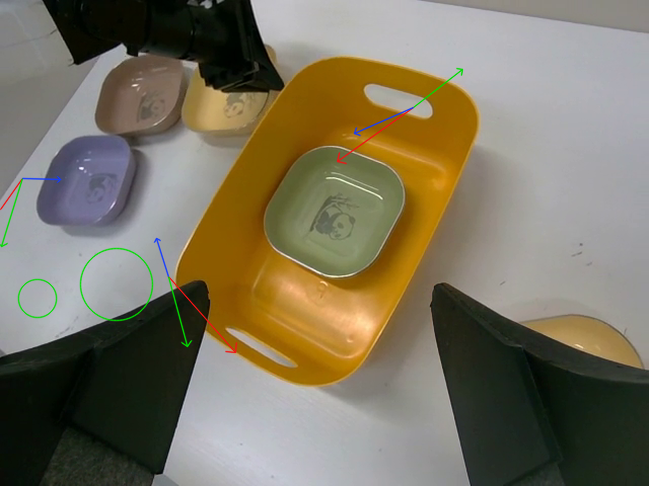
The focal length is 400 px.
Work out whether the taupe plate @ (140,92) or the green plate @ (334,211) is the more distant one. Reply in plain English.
The taupe plate.

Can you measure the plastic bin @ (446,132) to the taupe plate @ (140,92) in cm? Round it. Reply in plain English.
Roughly 50 cm in a straight line.

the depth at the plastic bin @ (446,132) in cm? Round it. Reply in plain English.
It's 42 cm away.

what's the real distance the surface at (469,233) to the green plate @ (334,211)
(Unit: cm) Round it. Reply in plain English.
Best guess: 16 cm.

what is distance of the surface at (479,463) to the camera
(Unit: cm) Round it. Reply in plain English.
It's roughly 10 cm from the lens.

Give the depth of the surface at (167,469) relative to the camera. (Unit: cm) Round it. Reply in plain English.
Approximately 43 cm.

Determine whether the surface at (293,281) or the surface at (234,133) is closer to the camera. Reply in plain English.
The surface at (293,281) is the nearer one.

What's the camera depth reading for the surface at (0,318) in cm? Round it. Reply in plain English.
Looks like 56 cm.

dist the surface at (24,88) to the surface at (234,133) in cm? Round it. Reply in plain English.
37 cm or so.

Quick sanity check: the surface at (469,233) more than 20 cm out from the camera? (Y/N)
Y.

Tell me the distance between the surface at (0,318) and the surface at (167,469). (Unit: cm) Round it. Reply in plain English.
Approximately 35 cm.

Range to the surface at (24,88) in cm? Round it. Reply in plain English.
That's 62 cm.

